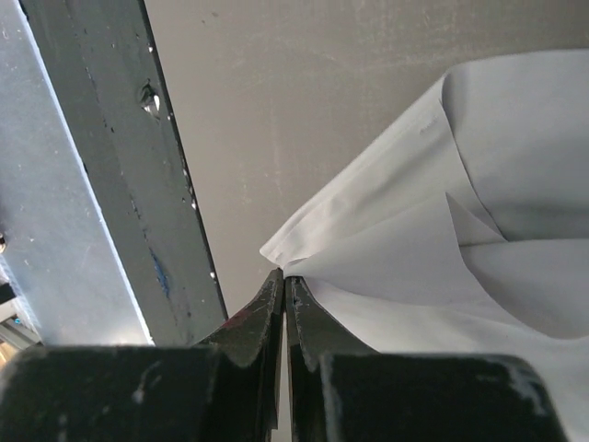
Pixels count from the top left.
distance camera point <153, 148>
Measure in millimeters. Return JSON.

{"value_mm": 231}

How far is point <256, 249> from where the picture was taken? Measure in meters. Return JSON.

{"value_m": 0.221}

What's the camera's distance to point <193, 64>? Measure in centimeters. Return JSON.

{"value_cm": 18.7}

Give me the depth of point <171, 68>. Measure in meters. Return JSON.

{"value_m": 0.197}

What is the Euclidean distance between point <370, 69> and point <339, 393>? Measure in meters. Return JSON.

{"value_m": 0.134}

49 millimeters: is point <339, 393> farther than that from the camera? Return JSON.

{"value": false}

